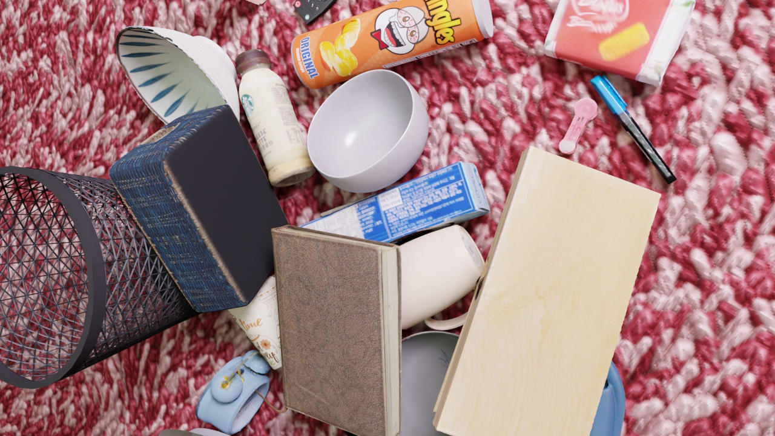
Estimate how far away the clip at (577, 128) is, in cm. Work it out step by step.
Opposite edges: (590, 98), (567, 154)
True size ≈ 6.0 cm
Apparent size = √((590 − 567)² + (154 − 98)²) = 61 px
Focal length ≈ 560 px
Distance from the camera = focal length × true size / apparent size = 560 × 6.0 / 61 = 55.1 cm
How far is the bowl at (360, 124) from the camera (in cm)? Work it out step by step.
Opposite edges: (367, 71), (367, 192)
True size ≈ 13.0 cm
Apparent size = 192 − 71 = 121 px
Distance from the camera = focal length × true size / apparent size = 560 × 13.0 / 121 = 60.2 cm
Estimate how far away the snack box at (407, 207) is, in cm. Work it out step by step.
Opposite edges: (302, 227), (475, 166)
True size ≈ 20.3 cm
Apparent size = √((475 − 302)² + (227 − 166)²) = 183 px
Distance from the camera = focal length × true size / apparent size = 560 × 20.3 / 183 = 62.1 cm
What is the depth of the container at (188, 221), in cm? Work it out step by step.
Opposite edges: (156, 131), (256, 295)
True size ≈ 21.1 cm
Apparent size = √((256 − 156)² + (295 − 131)²) = 192 px
Distance from the camera = focal length × true size / apparent size = 560 × 21.1 / 192 = 61.5 cm
